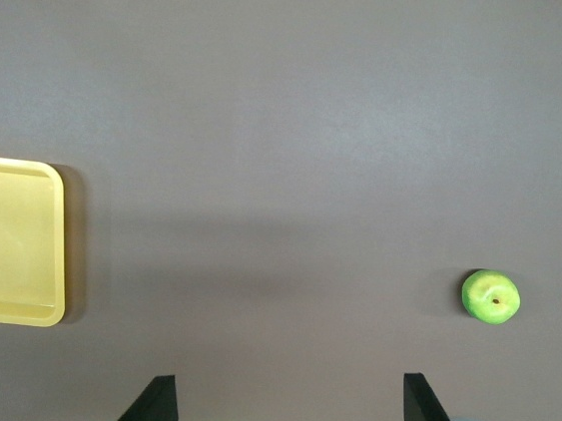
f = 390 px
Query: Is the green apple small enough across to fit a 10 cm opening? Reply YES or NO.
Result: YES.
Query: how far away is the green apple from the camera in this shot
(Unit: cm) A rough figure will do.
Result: It's roughly 57 cm from the lens.
